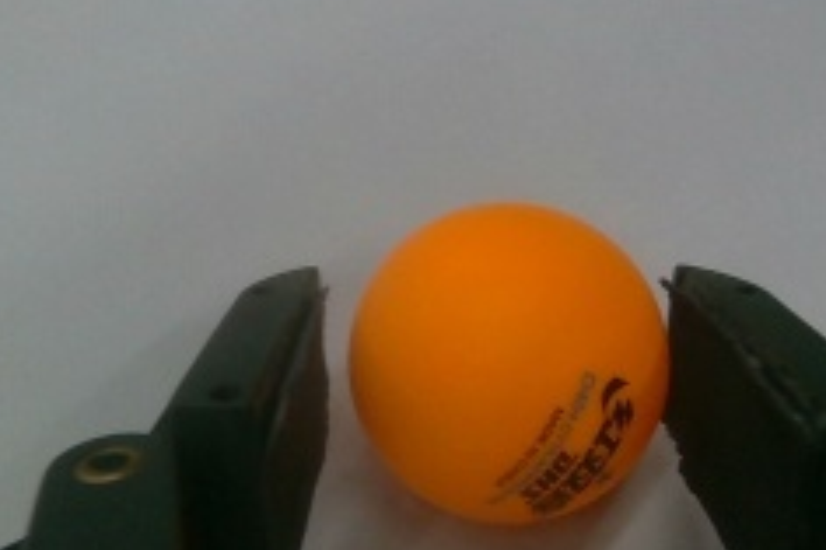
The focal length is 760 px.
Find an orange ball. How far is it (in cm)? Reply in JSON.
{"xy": [509, 334], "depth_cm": 7.5}
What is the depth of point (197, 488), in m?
0.068
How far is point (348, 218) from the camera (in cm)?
13.6
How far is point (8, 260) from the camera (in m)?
0.126
